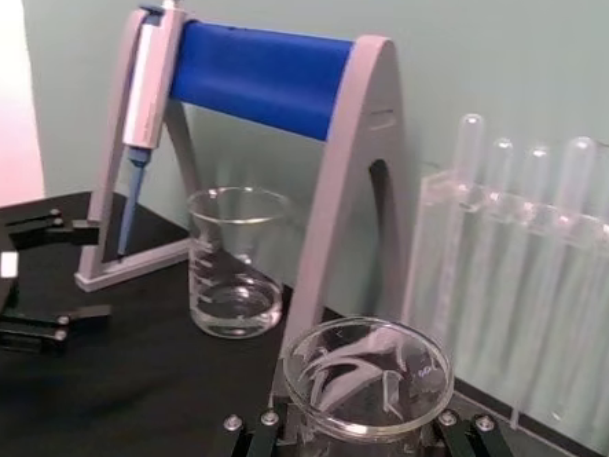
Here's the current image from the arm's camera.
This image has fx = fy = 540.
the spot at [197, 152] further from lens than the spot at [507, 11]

yes

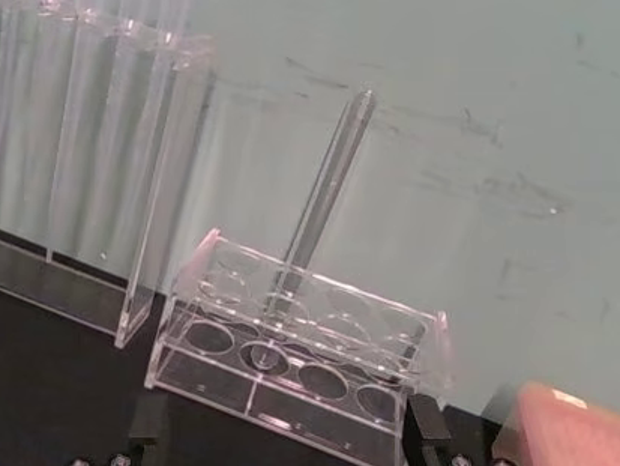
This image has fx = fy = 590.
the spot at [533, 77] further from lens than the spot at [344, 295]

no

